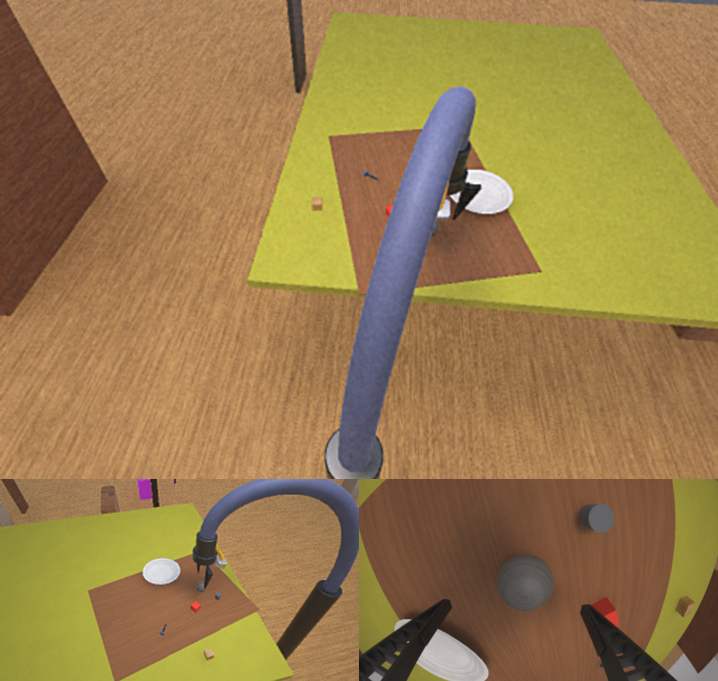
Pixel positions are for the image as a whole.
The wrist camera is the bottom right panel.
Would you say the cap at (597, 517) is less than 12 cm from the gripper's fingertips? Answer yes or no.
yes
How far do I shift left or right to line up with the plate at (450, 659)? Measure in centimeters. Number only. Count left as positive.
11.6
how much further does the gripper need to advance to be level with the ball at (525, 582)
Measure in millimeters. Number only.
14
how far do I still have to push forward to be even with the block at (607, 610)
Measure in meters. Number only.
0.038
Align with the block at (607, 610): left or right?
right
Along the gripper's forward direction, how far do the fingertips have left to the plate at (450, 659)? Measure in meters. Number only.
0.055
